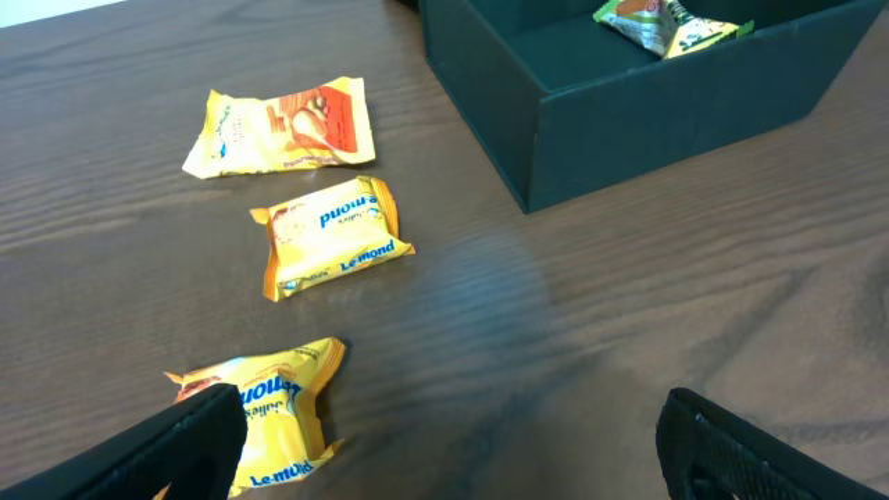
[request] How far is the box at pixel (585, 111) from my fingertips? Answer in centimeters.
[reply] 16.6 centimeters.
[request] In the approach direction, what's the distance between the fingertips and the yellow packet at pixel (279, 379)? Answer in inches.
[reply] 2.9 inches.
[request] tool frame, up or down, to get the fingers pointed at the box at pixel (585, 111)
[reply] Up.
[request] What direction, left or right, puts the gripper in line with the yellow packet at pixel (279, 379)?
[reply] Left.
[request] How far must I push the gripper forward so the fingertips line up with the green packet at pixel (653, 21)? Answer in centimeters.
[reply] 30.0 centimeters.
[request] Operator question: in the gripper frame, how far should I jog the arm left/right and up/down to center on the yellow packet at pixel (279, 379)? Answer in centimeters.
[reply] 6.9 centimeters left; 5.8 centimeters down.
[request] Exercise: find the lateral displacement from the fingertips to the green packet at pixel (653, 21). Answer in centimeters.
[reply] 15.2 centimeters right.
